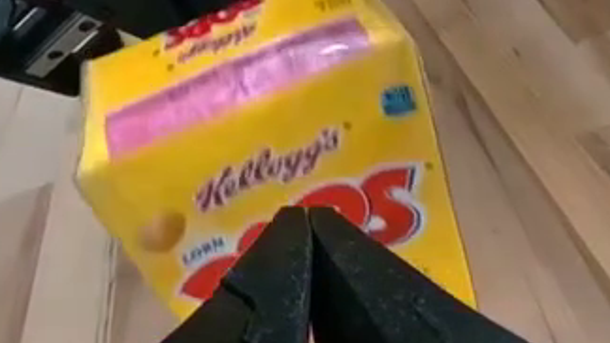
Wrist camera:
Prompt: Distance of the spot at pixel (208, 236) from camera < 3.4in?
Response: No

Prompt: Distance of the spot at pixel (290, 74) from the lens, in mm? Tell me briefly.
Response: The z-distance from the camera to the spot at pixel (290, 74) is 118mm.

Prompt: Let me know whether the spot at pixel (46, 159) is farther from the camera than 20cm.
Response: Yes

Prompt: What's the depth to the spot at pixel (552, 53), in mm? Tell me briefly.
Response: Relative to the camera, the spot at pixel (552, 53) sits at a depth of 279mm.

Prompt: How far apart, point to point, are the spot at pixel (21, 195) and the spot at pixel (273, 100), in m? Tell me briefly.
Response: As the crow flies, the spot at pixel (21, 195) to the spot at pixel (273, 100) is 0.259m.

